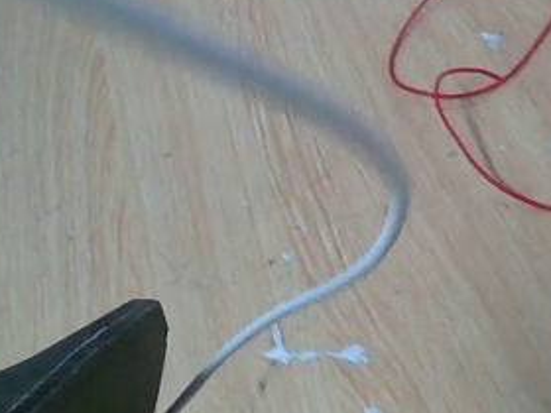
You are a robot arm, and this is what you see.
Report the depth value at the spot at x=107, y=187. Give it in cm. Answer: 36.5 centimeters from the camera.
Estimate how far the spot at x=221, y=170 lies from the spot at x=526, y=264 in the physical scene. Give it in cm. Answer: Best guess: 14.2 centimeters.
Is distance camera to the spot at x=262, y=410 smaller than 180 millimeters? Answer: no
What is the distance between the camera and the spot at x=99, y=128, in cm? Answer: About 39.1 centimeters from the camera.
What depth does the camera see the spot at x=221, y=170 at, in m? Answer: Maybe 0.345 meters.
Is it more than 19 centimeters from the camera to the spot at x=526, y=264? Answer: yes
